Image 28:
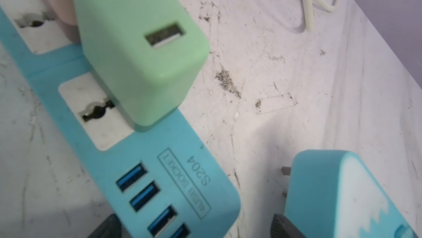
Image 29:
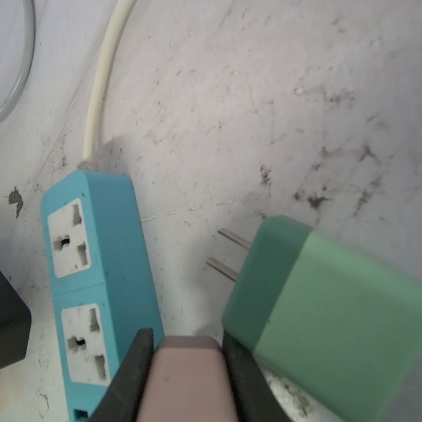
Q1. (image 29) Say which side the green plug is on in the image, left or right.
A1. right

